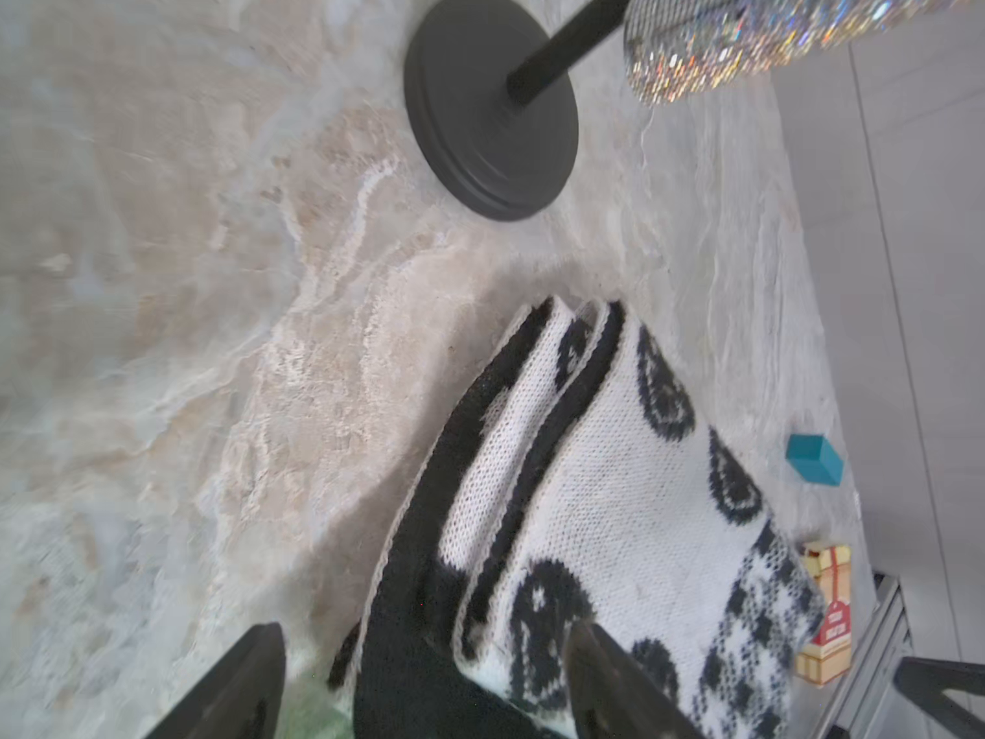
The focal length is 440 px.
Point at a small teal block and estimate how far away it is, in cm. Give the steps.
Pixel: (814, 457)
Edge pixels: (811, 482), (819, 435)
Size in the image = sqrt((819 - 811)^2 + (482 - 435)^2) = 48 px
Actual size ≈ 4.5 cm
Distance from the camera = focal length * actual size / size in the image = 440 * 4.5 / 48 = 41.2 cm
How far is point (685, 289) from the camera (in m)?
0.336
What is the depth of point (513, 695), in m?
0.186
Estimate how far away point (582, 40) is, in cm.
20.1
